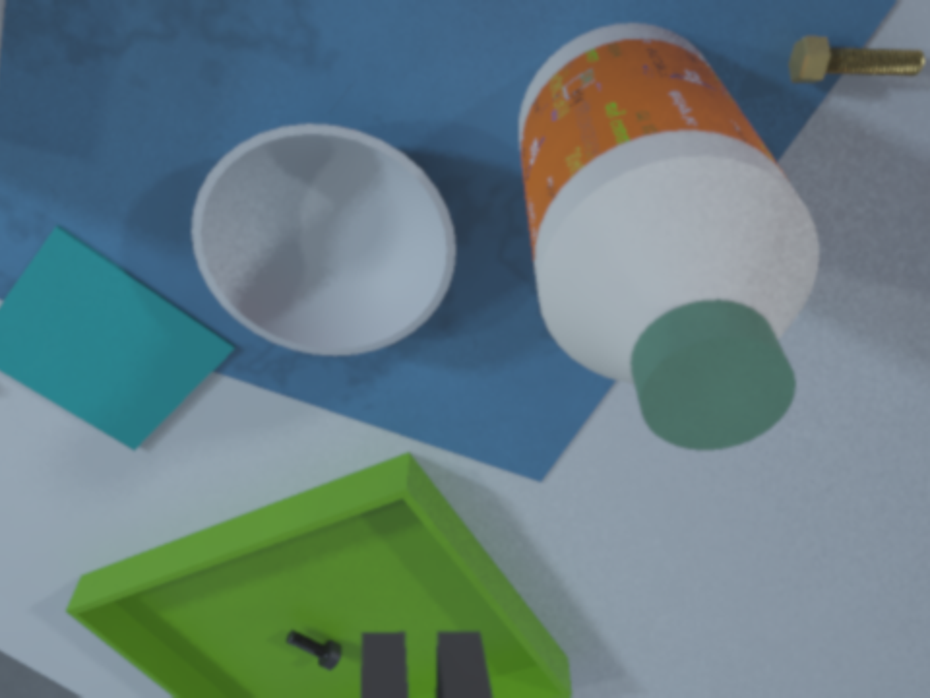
Lining my fingers up with the bolt at [316, 648] takes a sideways move of 4.0 cm left.
The approach-axis offset between the TCP and the bolt at [849, 61] is 15.6 cm.
Seen from the wrist camera, the tray at [318, 596] is offset from the fingertips by 3.7 cm left.
Per the wrist feed, pointing the jaws at the bowl at [324, 239] needs a move up.
To land the fingertips on the bottle at [663, 233], translate the gripper 5.5 cm right, 5.8 cm up and 6.8 cm forward.
The in-plane displacement between the gripper axis and the bolt at [849, 61] amounts to 13.7 cm right and 9.5 cm up.
Lining my fingers up with the tile at [99, 342] takes a sideways move of 12.2 cm left.
